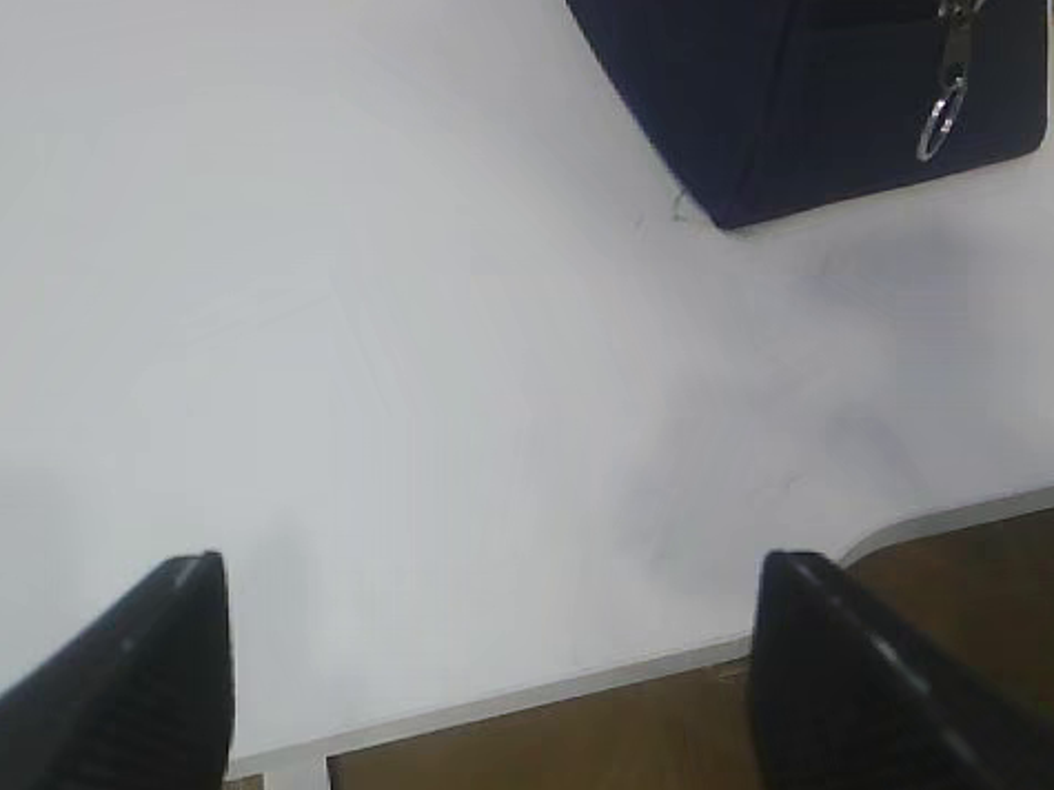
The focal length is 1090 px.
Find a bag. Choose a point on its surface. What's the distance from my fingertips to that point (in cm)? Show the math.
Where the fingertips would meet: pixel (491, 633), depth: about 12.0 cm
Bag: pixel (817, 21), depth: about 34.5 cm
Ahead = object depth - fingertip depth = 34.5 - 12.0 = 22.5 cm
Right of the fingertips: about 10.7 cm
Down from the fingertips: about -13.4 cm
Total distance = sqrt(ahead^2 + right^2 + down^2) = sqrt(22.5^2 + 10.7^2 + (-13.4)^2) = 28.3 cm
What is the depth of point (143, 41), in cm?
54.8
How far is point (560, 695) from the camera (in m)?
0.340
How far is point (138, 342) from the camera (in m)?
0.433
